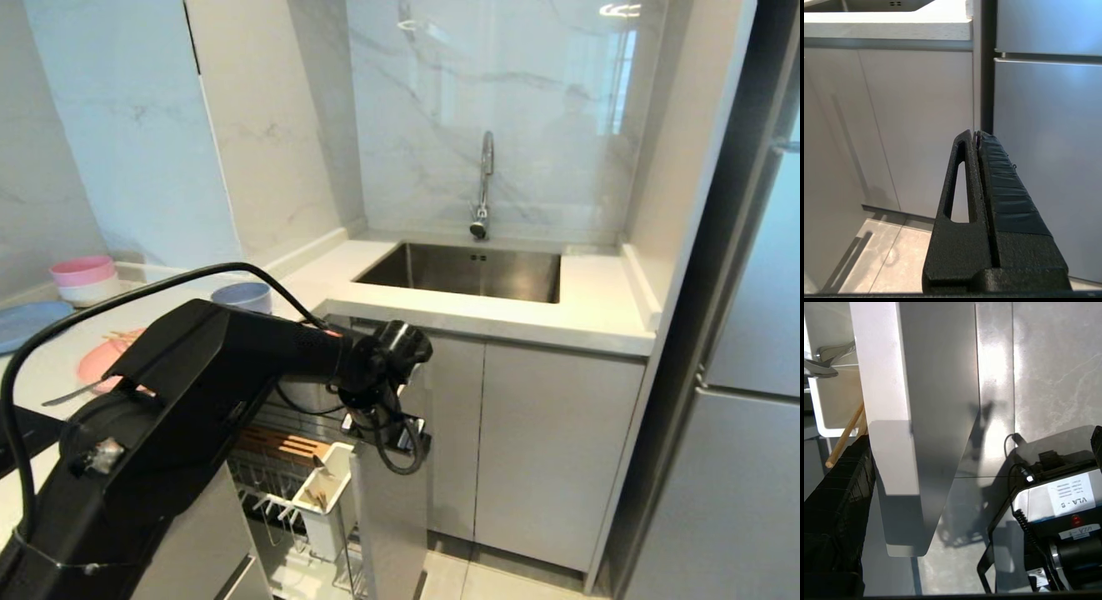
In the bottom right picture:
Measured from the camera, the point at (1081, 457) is 82.3 cm away.
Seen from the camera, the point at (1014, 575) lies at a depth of 72.7 cm.
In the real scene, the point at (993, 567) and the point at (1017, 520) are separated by 19.6 cm, point to point.
